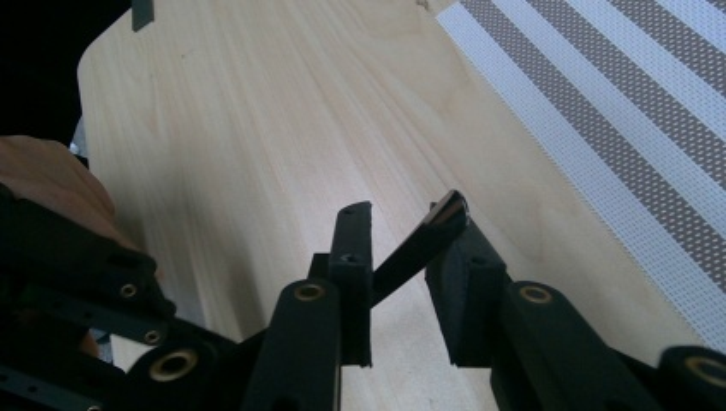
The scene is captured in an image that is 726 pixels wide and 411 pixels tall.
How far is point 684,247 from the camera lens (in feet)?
0.427

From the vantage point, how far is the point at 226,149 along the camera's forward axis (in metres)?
0.233

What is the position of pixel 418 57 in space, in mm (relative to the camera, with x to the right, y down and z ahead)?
(29, -78, 195)

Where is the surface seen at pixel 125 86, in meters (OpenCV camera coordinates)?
(-0.190, -0.095, 0.297)

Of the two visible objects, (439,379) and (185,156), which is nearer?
(439,379)

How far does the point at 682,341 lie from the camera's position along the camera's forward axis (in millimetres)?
124

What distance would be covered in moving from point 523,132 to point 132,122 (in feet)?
0.897

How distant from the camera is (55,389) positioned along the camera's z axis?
0.464 ft

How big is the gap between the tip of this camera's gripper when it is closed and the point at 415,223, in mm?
61

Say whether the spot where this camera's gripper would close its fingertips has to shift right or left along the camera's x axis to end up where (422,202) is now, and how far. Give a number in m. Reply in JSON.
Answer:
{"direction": "right", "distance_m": 0.019}

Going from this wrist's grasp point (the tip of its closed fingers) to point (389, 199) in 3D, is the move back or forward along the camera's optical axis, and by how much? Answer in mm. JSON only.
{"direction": "forward", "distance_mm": 68}

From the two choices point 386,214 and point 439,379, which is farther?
point 386,214

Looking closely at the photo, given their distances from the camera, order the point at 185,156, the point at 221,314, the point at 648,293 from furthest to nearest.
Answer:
the point at 185,156, the point at 221,314, the point at 648,293

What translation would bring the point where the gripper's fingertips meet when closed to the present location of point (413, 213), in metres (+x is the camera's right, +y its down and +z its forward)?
(0.015, -0.003, 0.061)

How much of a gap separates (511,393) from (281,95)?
205 millimetres

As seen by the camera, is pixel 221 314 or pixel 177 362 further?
pixel 221 314

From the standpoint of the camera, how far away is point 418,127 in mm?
184

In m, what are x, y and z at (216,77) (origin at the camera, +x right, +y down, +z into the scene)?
(-0.101, -0.088, 0.256)

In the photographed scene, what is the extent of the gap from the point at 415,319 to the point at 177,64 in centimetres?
25.3

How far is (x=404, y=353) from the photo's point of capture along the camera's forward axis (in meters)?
0.158

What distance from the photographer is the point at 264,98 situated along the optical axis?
0.232m

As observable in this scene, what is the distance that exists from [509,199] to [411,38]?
0.339ft

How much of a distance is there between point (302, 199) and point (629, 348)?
154 millimetres

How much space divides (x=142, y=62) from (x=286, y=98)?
157mm

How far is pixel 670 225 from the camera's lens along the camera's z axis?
0.437 ft

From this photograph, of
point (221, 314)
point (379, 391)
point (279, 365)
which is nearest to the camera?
point (279, 365)

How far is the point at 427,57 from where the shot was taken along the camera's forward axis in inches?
7.60
